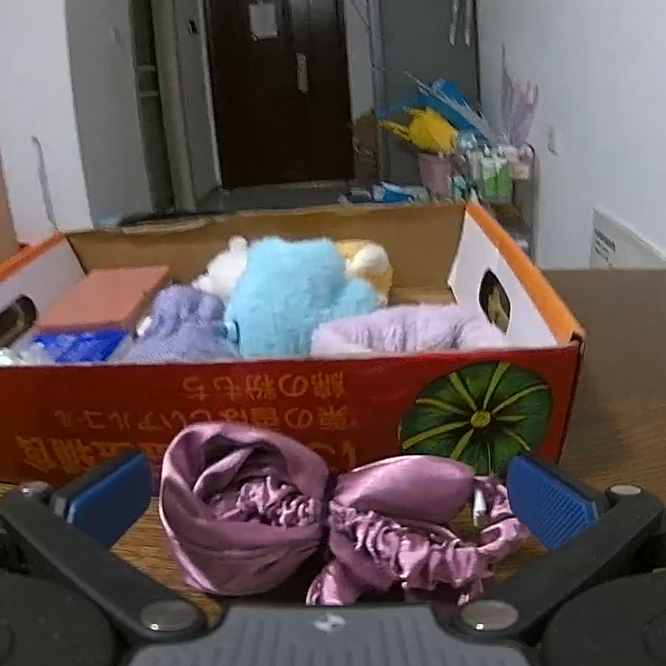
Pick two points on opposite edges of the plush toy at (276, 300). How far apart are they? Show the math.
True size ≈ 7.2 cm
Endpoints: (229, 332), (341, 259)
Size in the image = √((341 − 229)² + (332 − 259)²) = 134 px
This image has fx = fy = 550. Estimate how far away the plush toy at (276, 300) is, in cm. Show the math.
Depth = focal length × true size / size in the image = 550 × 7.2 / 134 = 29.6 cm
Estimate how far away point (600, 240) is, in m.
1.21
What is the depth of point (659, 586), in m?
0.06
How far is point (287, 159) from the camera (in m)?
4.59
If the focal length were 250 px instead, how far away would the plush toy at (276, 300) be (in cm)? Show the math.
Depth = focal length × true size / size in the image = 250 × 7.2 / 134 = 13.4 cm
